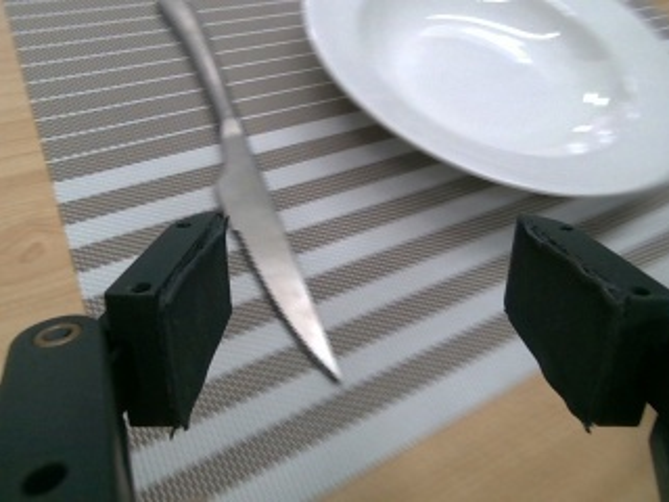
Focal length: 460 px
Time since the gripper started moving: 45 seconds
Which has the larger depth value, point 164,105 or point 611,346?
Point 164,105.
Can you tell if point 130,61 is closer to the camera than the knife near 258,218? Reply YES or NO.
NO.
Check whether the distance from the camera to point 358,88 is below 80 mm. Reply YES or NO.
NO.
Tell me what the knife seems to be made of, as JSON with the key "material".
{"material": "metal"}
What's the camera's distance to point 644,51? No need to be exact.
255 mm.
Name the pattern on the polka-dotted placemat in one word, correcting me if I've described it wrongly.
Striped
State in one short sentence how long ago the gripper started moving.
The gripper started moving 45 seconds ago.
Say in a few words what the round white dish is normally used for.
Serving food
